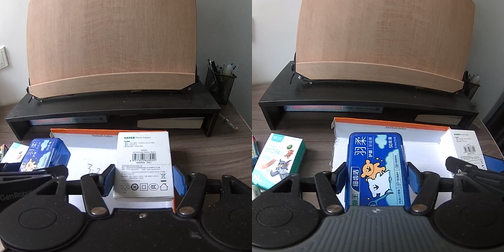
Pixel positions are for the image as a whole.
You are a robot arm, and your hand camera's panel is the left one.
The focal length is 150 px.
Can I get the width of the white power-adapter box at <143, 165>, in centimetres? Answer in JSON. -> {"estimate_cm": 5.1}
The white power-adapter box at <143, 165> is how far from the camera, in centimetres? Answer in JSON. -> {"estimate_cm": 13.4}
What is the depth value of the black monitor riser at <113, 108>, in centimetres? Answer in JSON. -> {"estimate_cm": 26.0}
